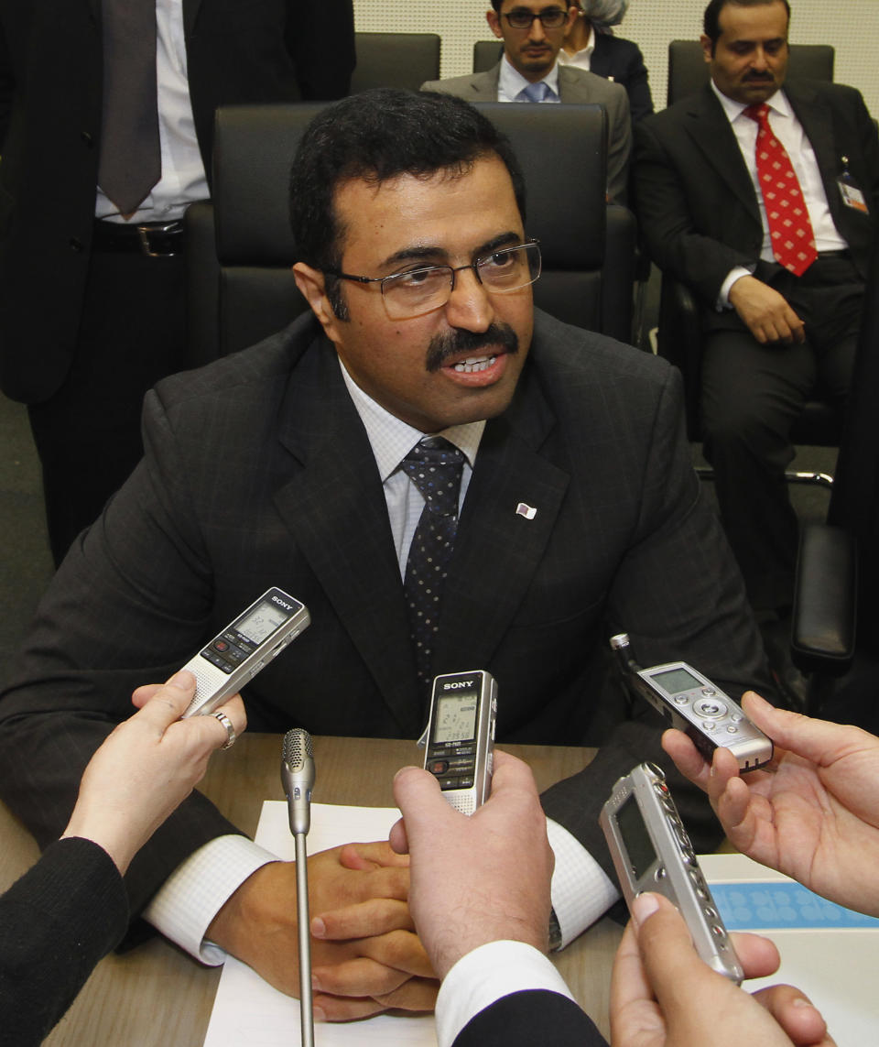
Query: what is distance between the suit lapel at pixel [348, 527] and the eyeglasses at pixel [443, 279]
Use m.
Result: 0.186
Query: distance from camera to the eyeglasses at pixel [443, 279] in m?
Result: 1.098
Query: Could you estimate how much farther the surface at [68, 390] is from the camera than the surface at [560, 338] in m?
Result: 0.466
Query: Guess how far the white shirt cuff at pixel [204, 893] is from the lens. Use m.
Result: 0.944
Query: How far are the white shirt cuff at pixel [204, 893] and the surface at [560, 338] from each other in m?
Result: 0.500
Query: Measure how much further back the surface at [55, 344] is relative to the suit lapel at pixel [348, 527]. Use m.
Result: 0.511
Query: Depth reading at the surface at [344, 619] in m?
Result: 1.107
